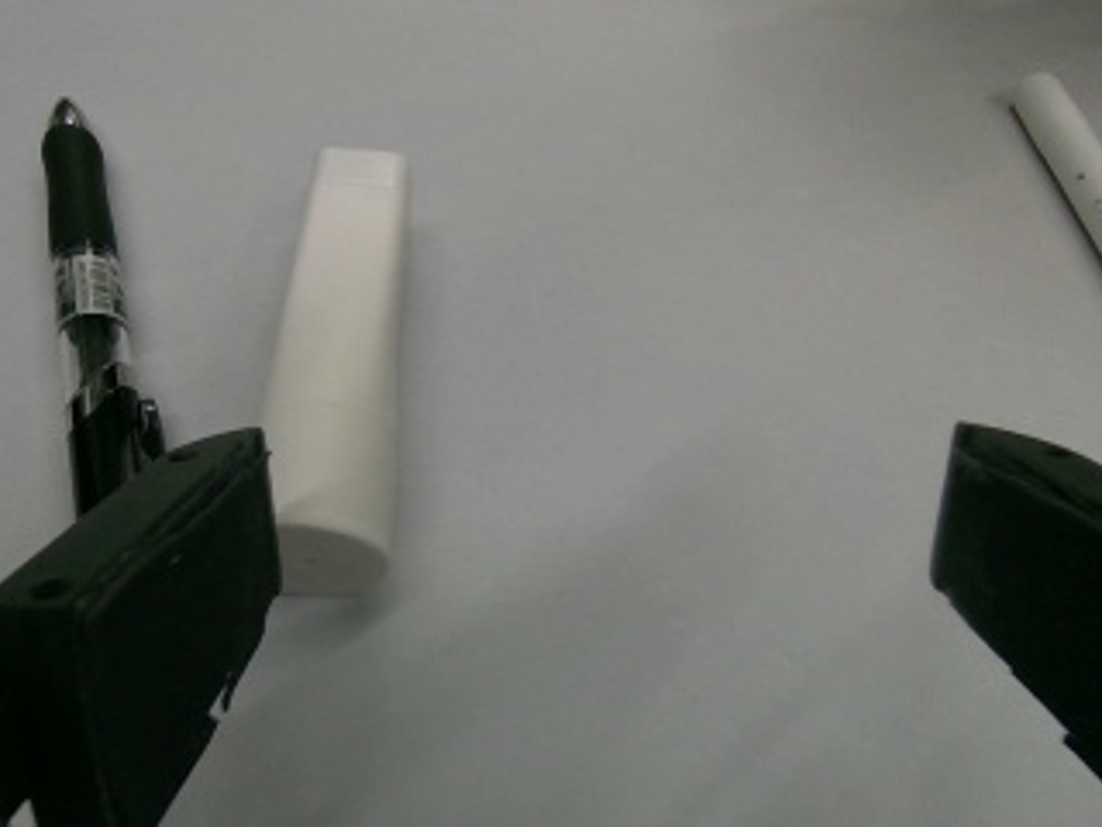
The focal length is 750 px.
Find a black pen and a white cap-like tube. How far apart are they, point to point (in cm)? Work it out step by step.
Black pen: pixel (115, 418), depth ≈ 12.6 cm
White cap-like tube: pixel (332, 380), depth ≈ 12.2 cm
Offset across the image ≈ 3.9 cm
Depth offset = 12.6 - 12.2 = 0.4 cm
Total distance = √(offset across the image² + depth offset²) = √(3.9² + 0.4²) = 3.9 cm
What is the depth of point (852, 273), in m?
0.182
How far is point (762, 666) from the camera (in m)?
0.125
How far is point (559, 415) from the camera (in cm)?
14.9
